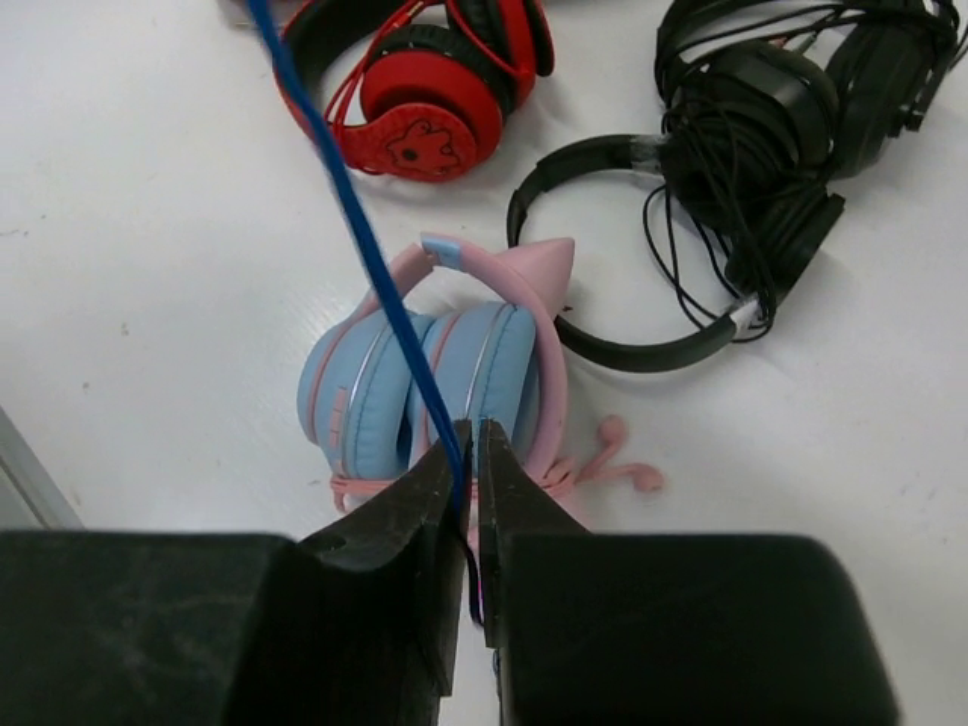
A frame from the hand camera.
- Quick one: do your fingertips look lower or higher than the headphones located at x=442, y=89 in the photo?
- lower
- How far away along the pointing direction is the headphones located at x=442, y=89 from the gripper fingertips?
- 0.236 m
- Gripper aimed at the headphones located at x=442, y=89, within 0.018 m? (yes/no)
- no
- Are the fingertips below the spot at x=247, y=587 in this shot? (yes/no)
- no
